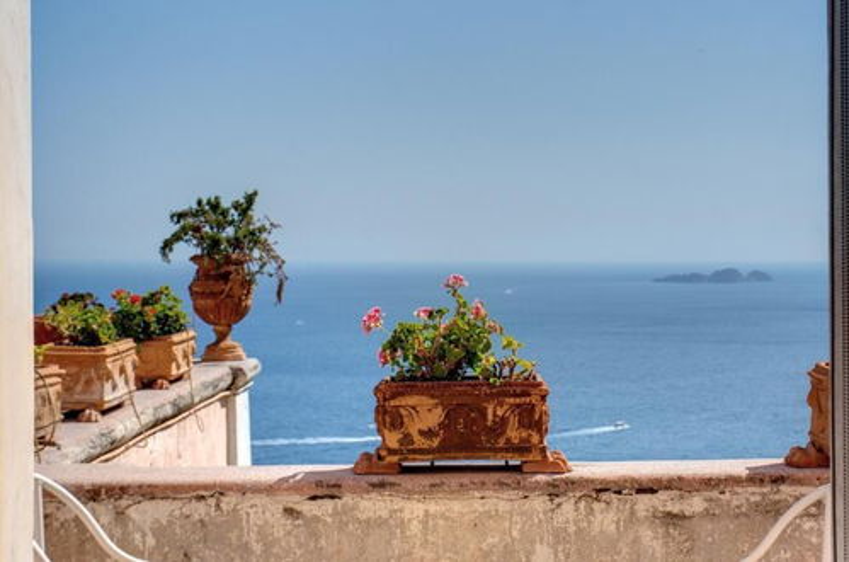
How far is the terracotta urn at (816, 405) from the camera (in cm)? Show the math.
Opposite edges: (816, 362), (812, 468)
Actual size ≈ 29.7 cm
Size in the image = √((816 - 812)² + (468 - 362)²) = 106 px
Focal length ≈ 1240 px
Distance from the camera = focal length × actual size / size in the image = 1240 × 29.7 / 106 = 347.4 cm
